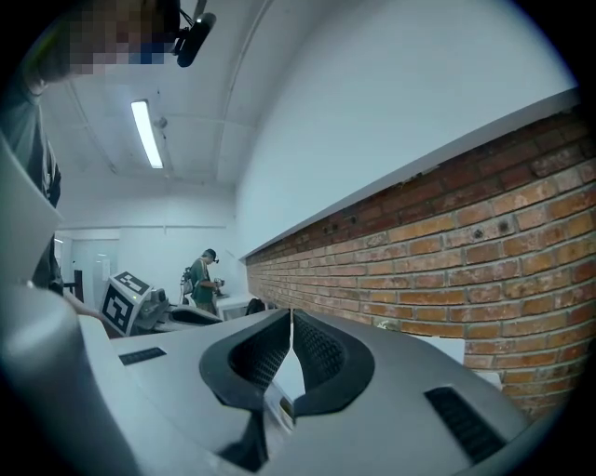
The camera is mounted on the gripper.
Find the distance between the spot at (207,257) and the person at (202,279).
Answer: That's roughly 1.5 feet.
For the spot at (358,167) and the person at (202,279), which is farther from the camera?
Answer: The farther one is the person at (202,279).
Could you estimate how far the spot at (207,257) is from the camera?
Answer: It's about 6.6 feet away.
